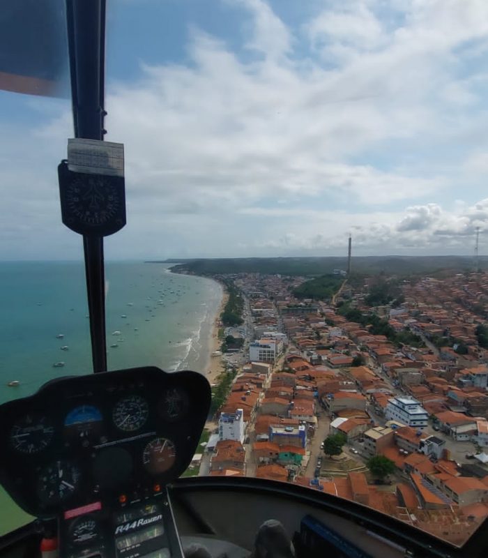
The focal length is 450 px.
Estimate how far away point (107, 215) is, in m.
0.533
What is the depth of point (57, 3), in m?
0.492
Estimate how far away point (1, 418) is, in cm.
41.9
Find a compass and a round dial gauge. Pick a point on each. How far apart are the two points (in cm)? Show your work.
Compass: pixel (91, 201), depth ≈ 52.4 cm
Round dial gauge: pixel (93, 200), depth ≈ 52.4 cm
Offset in the image plane ≈ 0.2 cm
Depth offset = 52.4 - 52.4 = 0.0 cm
Distance = sqrt(offset in the image plane^2 + depth offset^2) = sqrt(0.2^2 + 0.0^2) = 0.2 cm
